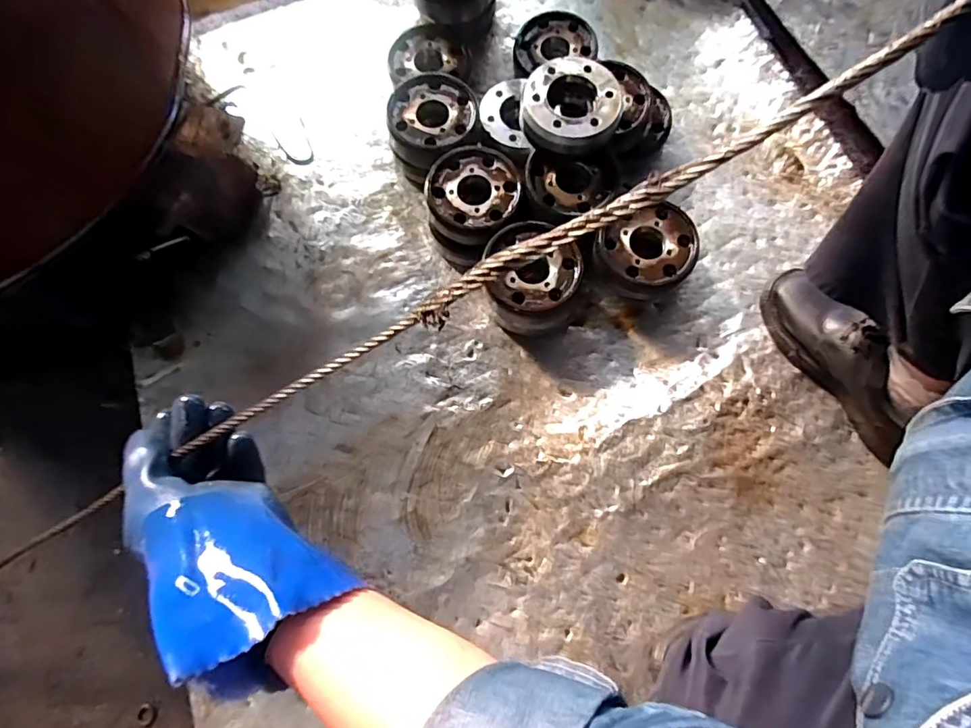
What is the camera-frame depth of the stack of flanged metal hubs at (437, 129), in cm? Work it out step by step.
Edge pixels: (421, 73), (421, 187)
True size parallel to the image plane ≈ 15.6 cm
Size in the image = 187 − 73 = 114 px
Focal length ≈ 510 px
Depth = focal length × true size / size in the image = 510 × 15.6 / 114 = 69.8 cm
